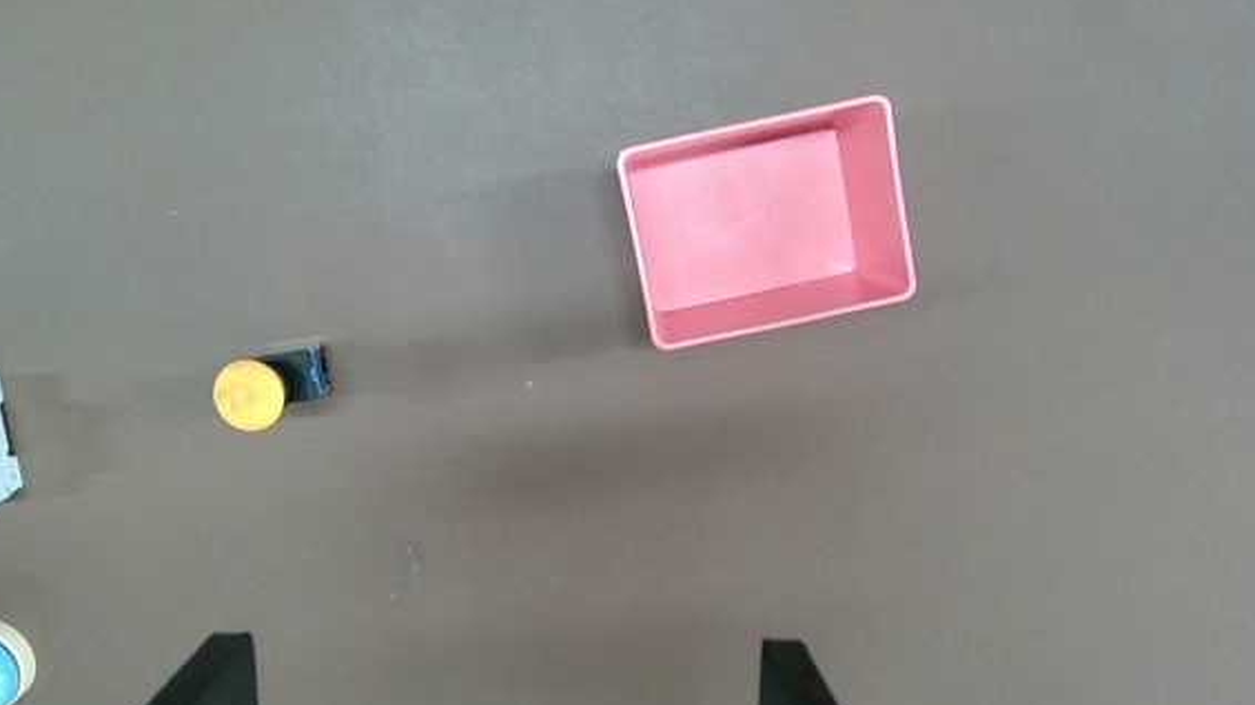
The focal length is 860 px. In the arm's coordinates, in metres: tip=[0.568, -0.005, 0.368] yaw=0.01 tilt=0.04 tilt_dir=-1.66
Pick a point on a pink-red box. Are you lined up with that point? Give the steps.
Pink-red box: pixel (766, 225)
Going straight down, the gripper lands at: (551, 353)
Gap right in the image ~ 0.131 m
Gap up in the image ~ 0.077 m
Image right, in the arm's axes = (cos(yaw), sin(yaw)) = (cos(0.01), sin(0.01)) = (1.000, 0.010)
Image up, in the arm's axes = (-sin(yaw), cos(yaw)) = (-0.010, 1.000)
Move = gap right * image right + gap up * image up = 0.131 * (1.000, 0.010) + 0.077 * (-0.010, 1.000) = (0.130, 0.078) m
Target = tip + move = (0.568, -0.005) + (0.130, 0.078) = (0.698, 0.073) m
Length of the move = sqrt(0.130**2 + 0.078**2) = 0.152 m
Lined up (within 0.02 m)? 0.152 >= 0.02, so no
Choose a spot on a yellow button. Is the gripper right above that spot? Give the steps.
Yellow button: pixel (258, 391)
Going straight down, the gripper lands at: (551, 353)
Gap right in the image ~ -0.155 m
Gap up in the image ~ -0.005 m
Image right, in the arm's axes = (cos(yaw), sin(yaw)) = (cos(0.01), sin(0.01)) = (1.000, 0.010)
Image up, in the arm's axes = (-sin(yaw), cos(yaw)) = (-0.010, 1.000)
Move = gap right * image right + gap up * image up = -0.155 * (1.000, 0.010) + (-0.005) * (-0.010, 1.000) = (-0.155, -0.007) m
Target = tip + move = (0.568, -0.005) + (-0.155, -0.007) = (0.413, -0.012) m
Length of the move = sqrt((-0.155)**2 + (-0.007)**2) = 0.155 m
Lined up (within 0.02 m)? 0.155 >= 0.02, so no
